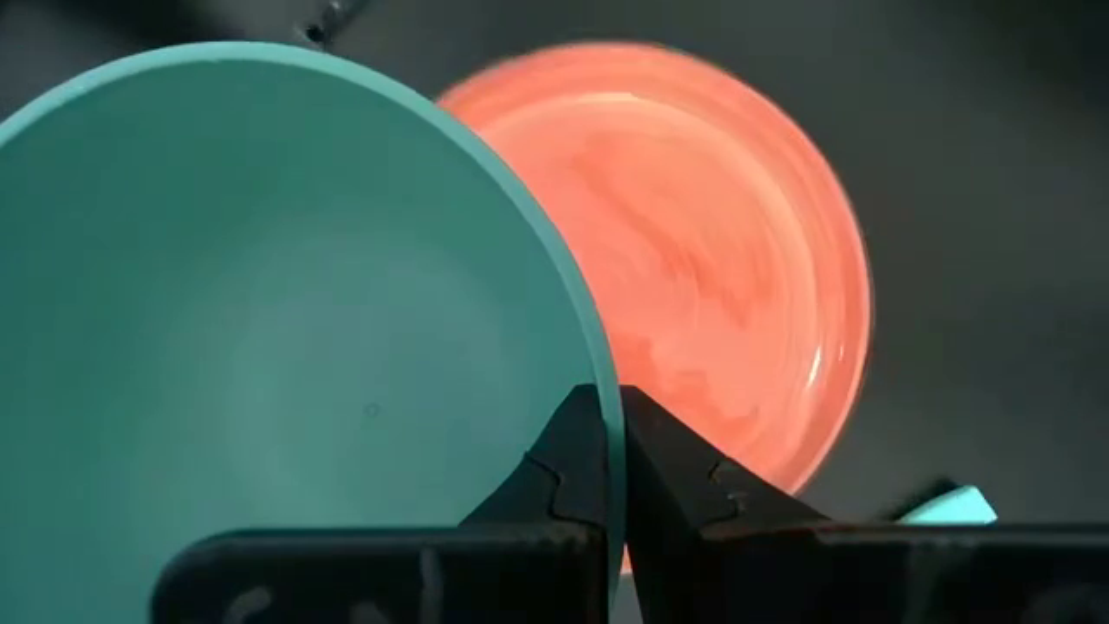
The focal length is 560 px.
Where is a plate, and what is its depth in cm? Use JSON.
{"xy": [711, 297], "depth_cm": 28.7}
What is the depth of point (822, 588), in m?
0.037
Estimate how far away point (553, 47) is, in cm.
31.9
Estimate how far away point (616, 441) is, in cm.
8.7
